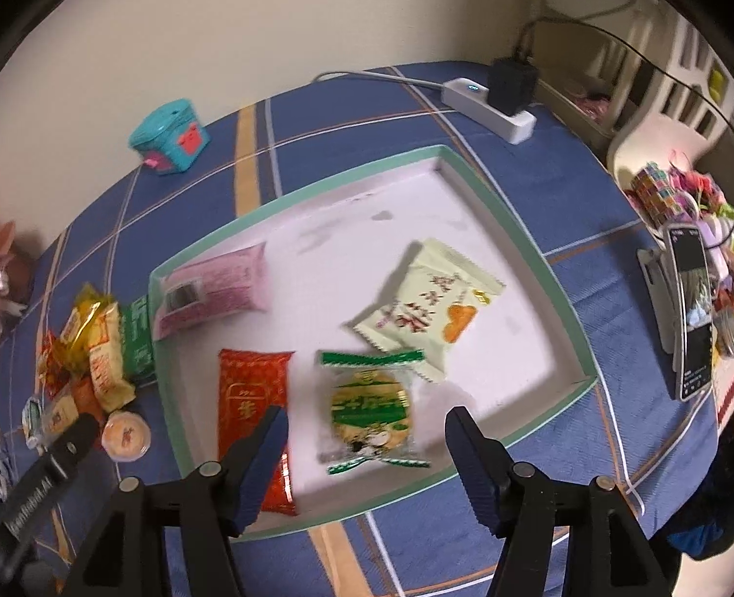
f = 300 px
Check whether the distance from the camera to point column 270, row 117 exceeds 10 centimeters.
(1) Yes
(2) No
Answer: (1) Yes
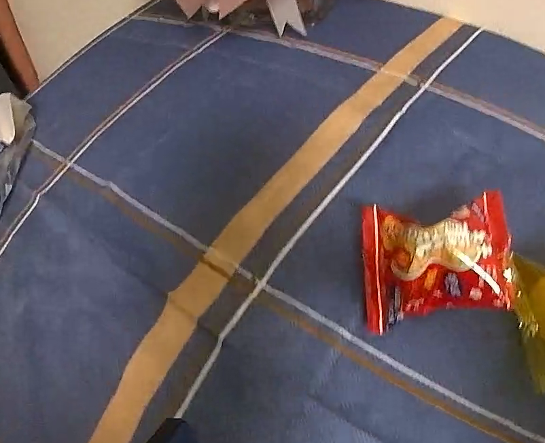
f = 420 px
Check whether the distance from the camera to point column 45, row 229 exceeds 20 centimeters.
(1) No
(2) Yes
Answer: (2) Yes
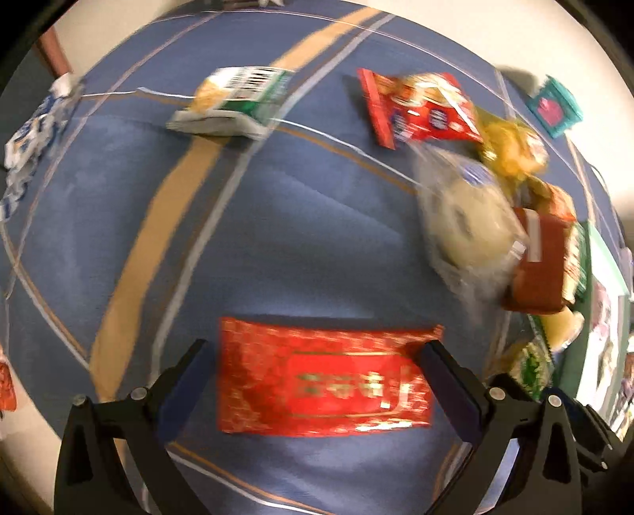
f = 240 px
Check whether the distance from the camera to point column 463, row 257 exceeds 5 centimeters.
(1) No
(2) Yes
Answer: (2) Yes
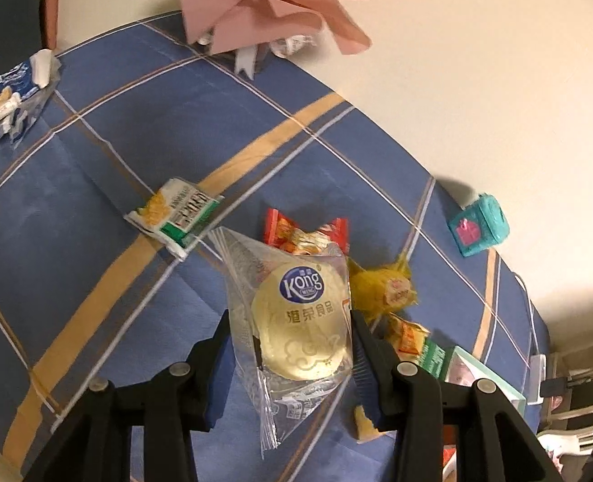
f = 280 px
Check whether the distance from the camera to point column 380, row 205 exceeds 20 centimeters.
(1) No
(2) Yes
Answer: (2) Yes
